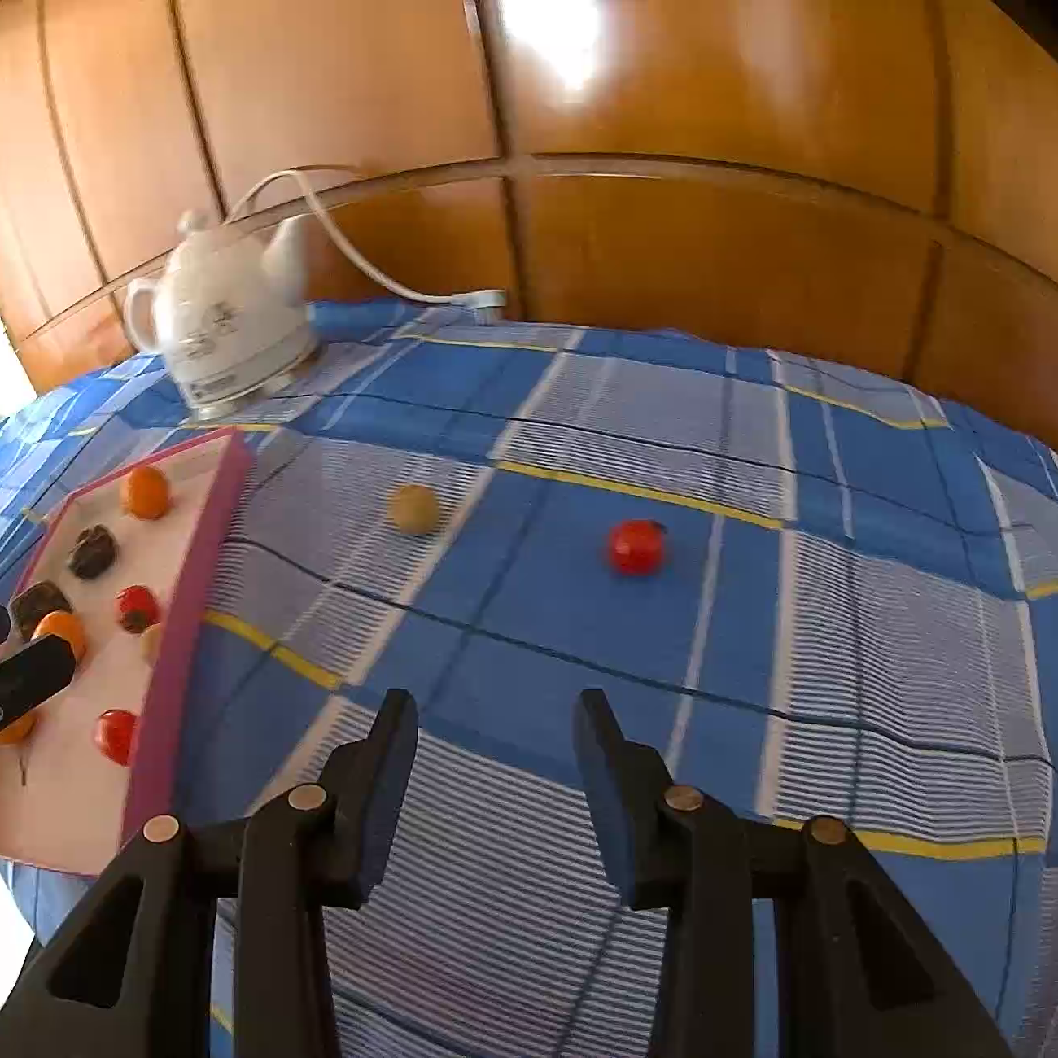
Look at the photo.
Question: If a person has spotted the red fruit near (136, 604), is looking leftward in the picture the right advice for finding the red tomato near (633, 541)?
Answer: No

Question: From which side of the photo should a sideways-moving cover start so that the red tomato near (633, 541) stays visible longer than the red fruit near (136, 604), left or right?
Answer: Left

